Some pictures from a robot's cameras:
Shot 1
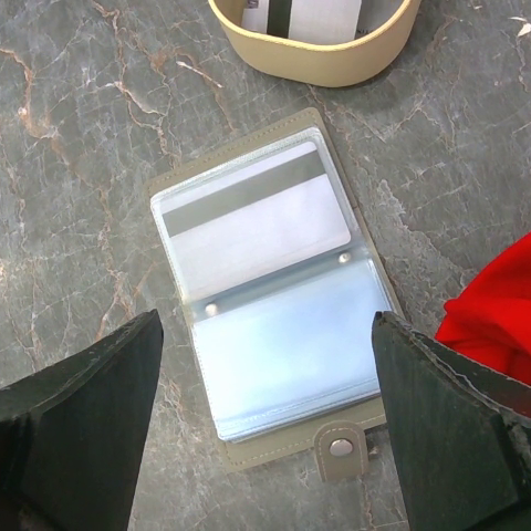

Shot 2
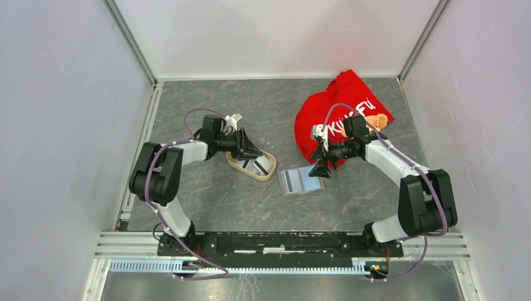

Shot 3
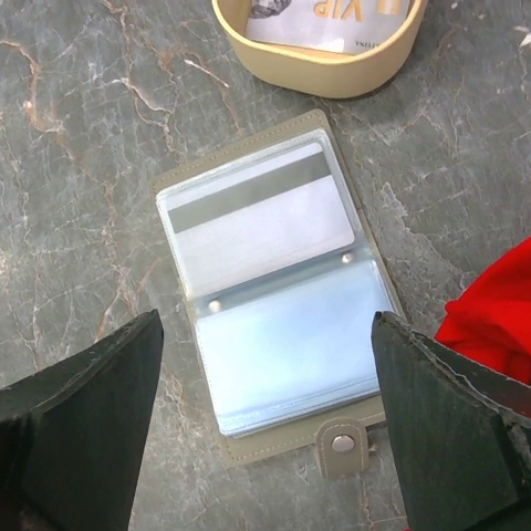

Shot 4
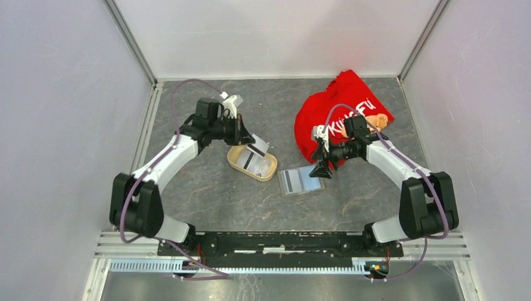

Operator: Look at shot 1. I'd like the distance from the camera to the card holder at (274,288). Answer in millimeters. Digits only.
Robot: 234
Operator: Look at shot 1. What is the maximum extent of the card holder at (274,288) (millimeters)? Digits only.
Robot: 172
